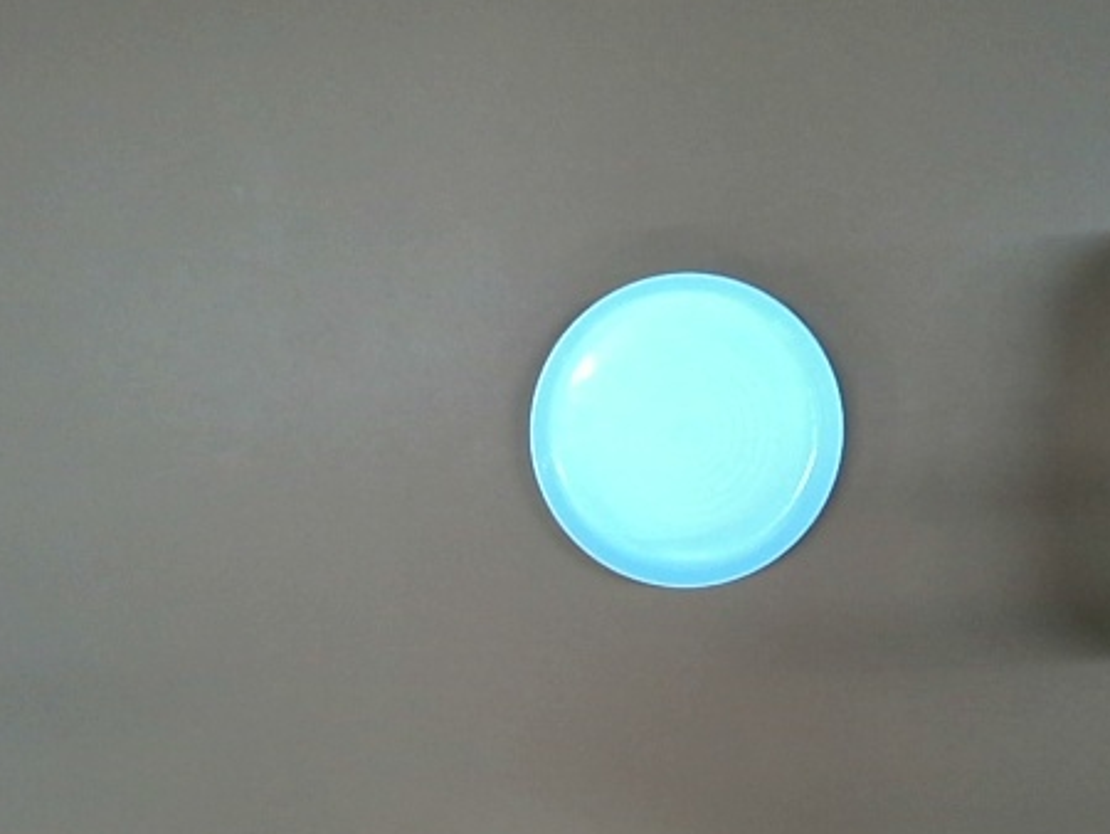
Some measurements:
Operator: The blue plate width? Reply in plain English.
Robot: I'd put it at 18.5 centimeters.
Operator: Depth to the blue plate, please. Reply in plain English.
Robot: Approximately 58.0 centimeters.
